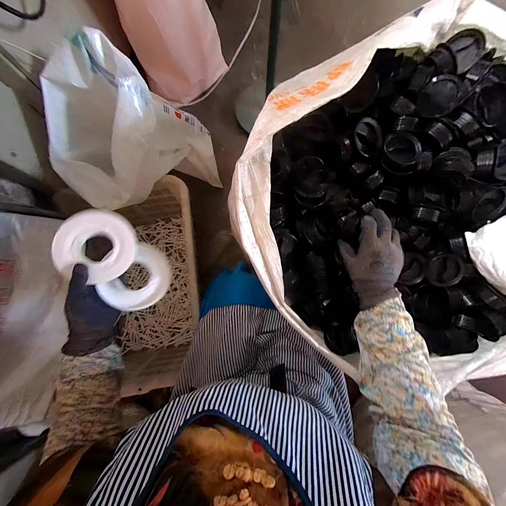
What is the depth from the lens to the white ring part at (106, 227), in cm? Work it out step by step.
Opposite edges: (51, 246), (137, 246)
Physical size across the line of sight ~ 15.7 cm
Size in pixels = 137 - 51 = 86 px
Focal length ~ 210 px
Distance = focal length * physical size / size in pixels = 210 * 15.7 / 86 = 38.3 cm
